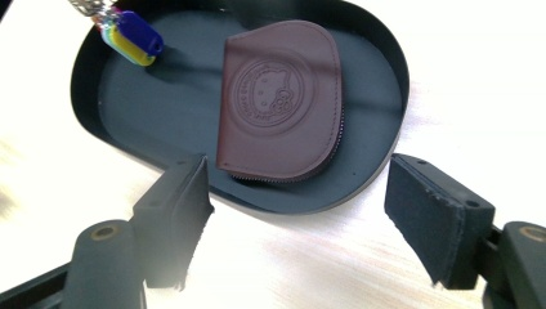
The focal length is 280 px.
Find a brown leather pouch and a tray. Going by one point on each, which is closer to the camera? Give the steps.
Brown leather pouch: pixel (281, 112), depth ≈ 18.3 cm
Tray: pixel (147, 108), depth ≈ 26.0 cm
Comparison: 18.3 < 26.0
Closer: brown leather pouch
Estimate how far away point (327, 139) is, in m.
0.173
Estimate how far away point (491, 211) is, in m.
0.066
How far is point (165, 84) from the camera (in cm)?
25.9
